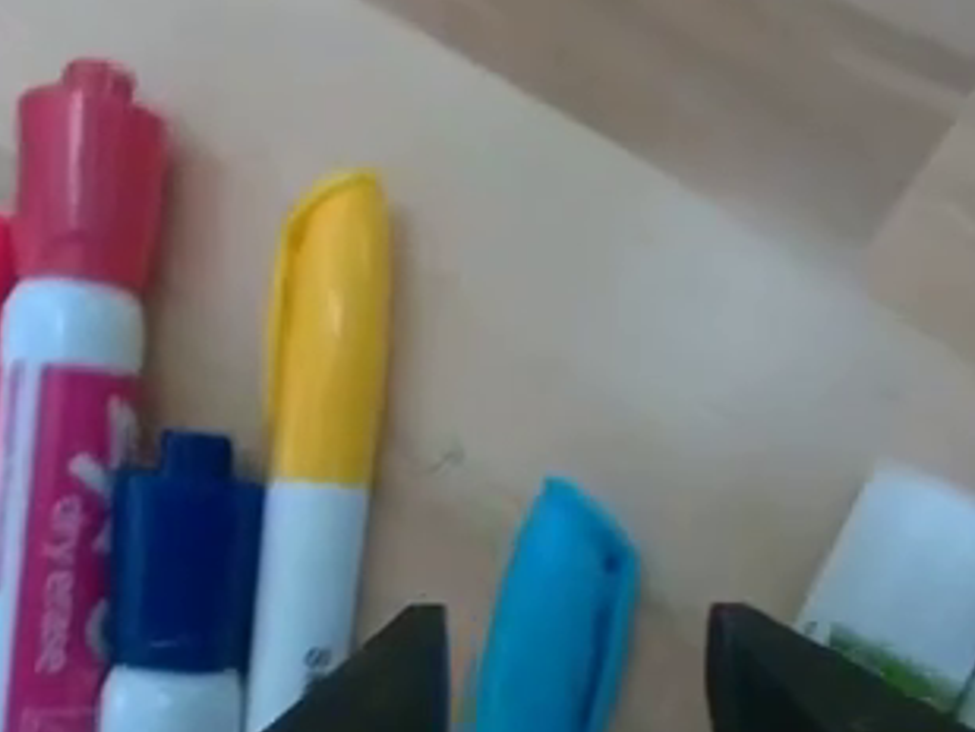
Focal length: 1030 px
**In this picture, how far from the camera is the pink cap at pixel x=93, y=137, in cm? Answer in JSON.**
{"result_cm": 12.5}

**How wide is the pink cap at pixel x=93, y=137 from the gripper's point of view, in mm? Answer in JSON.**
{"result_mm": 17}

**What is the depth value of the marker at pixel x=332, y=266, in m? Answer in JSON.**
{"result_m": 0.123}

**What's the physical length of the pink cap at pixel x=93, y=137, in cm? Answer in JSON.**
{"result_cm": 2.8}

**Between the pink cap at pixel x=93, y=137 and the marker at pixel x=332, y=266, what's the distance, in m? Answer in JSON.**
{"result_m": 0.034}

